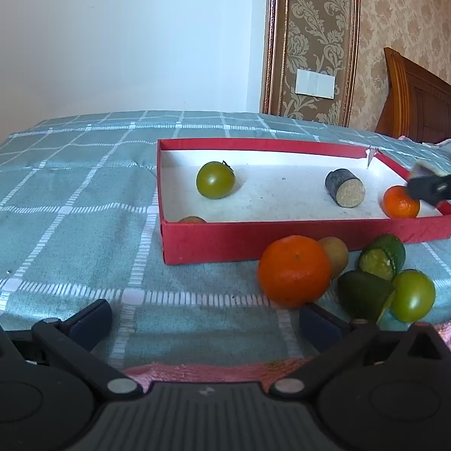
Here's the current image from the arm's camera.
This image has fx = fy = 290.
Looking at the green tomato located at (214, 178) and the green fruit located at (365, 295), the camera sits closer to the green fruit.
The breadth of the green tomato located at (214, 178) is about 4 cm.
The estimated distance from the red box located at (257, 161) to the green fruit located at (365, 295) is 24 cm.
